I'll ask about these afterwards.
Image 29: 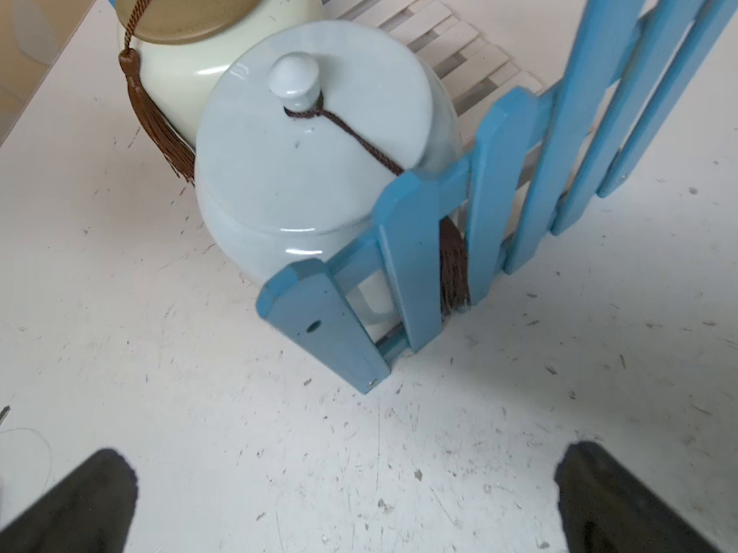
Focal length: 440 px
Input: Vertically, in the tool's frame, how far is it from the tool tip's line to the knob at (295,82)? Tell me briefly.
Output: 5.9 cm up in the tool frame.
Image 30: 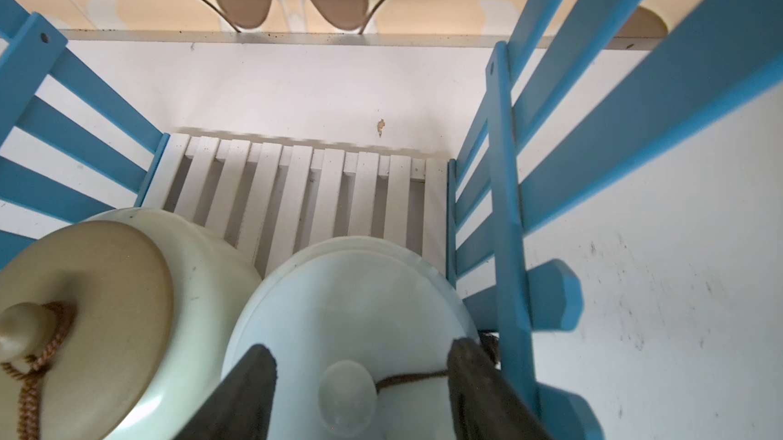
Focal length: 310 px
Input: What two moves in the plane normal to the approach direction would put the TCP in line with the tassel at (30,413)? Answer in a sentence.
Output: Move 12.9 cm left and 4.0 cm down.
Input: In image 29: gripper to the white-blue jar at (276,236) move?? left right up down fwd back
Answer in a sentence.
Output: Move the gripper 2.4 cm left, 1.1 cm up and 8.2 cm forward.
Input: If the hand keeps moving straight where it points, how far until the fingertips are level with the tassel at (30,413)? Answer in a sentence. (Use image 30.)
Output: It's 0.8 cm.
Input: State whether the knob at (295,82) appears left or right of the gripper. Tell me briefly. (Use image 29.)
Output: Going by the photo, left.
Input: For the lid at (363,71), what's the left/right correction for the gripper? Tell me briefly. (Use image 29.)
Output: Close to 0.9 cm right.
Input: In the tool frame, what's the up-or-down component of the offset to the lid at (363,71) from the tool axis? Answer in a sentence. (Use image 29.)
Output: That's 6.0 cm up, gripper frame.
